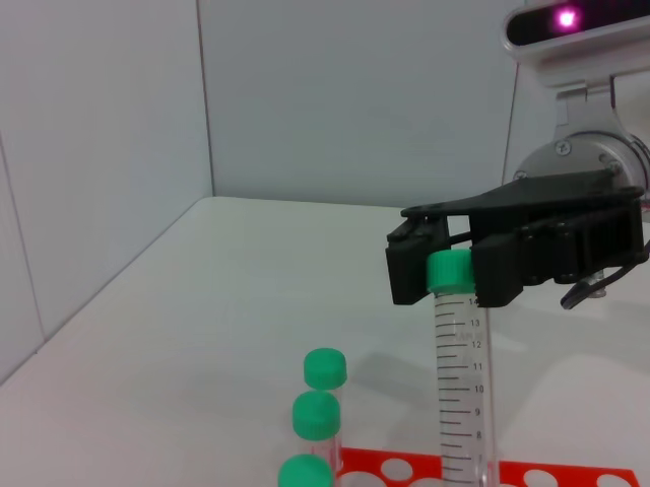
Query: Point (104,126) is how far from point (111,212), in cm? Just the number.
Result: 8.1
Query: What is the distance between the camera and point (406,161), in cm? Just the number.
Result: 78.1
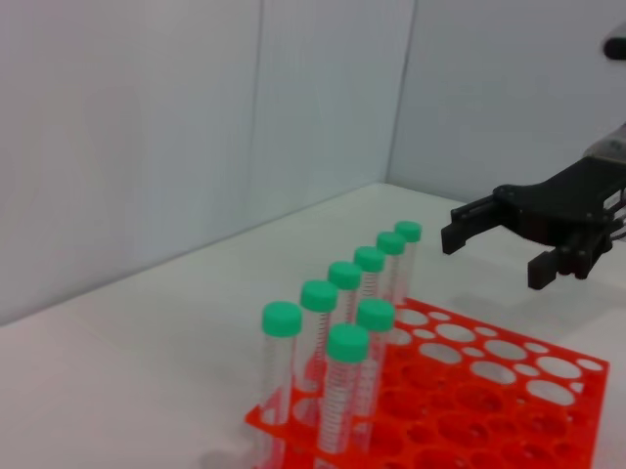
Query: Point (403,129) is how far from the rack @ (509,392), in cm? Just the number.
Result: 67.0
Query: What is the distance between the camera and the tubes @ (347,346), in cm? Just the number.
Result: 27.6
